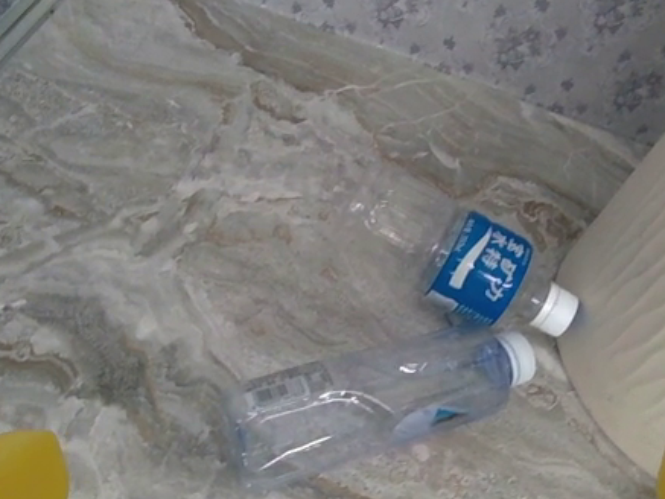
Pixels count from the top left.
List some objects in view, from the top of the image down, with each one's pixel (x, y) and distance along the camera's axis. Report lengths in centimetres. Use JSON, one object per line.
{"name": "clear plastic bottle", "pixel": [477, 268], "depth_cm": 35.8}
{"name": "clear plastic bottle", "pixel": [309, 419], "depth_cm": 29.4}

